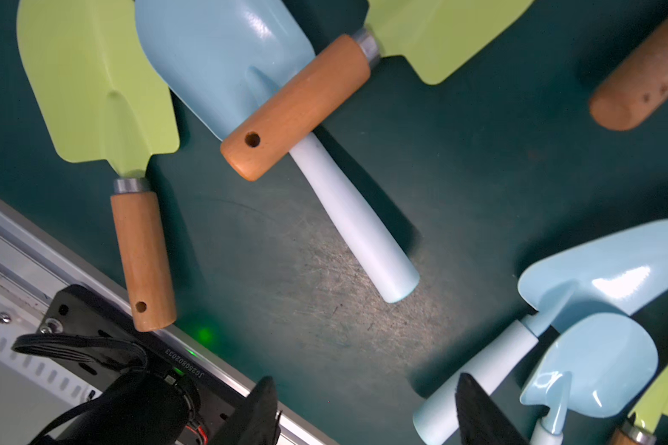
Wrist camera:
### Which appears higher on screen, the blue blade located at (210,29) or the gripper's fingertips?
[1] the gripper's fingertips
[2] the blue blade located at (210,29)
2

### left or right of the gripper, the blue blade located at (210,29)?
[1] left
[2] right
1

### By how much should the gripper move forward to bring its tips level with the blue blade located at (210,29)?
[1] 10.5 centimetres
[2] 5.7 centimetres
1

